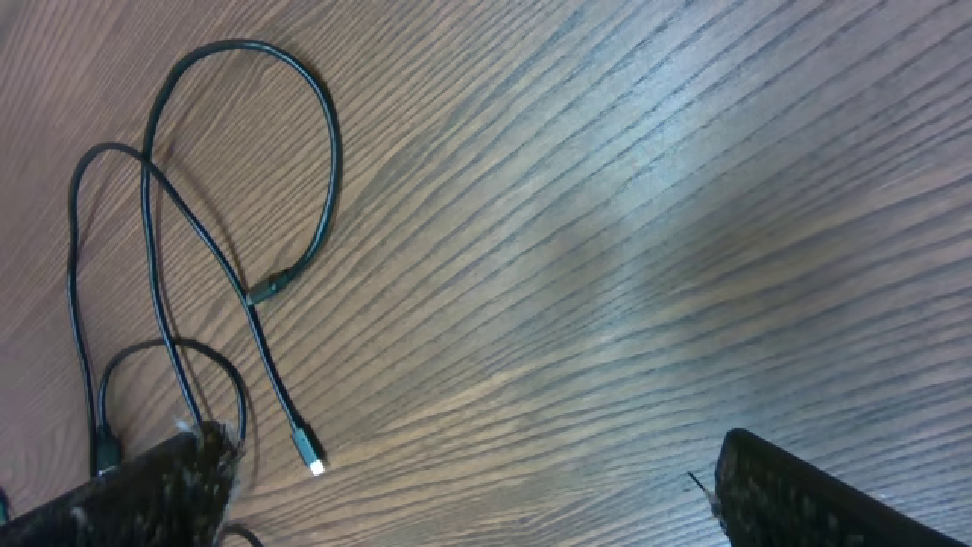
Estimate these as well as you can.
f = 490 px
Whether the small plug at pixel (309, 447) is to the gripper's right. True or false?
false
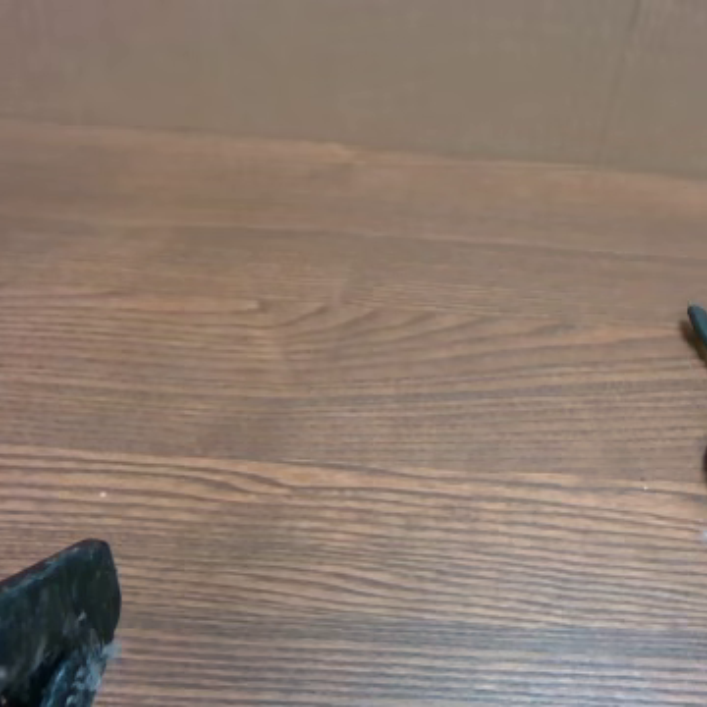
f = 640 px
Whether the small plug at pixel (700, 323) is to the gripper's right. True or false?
true
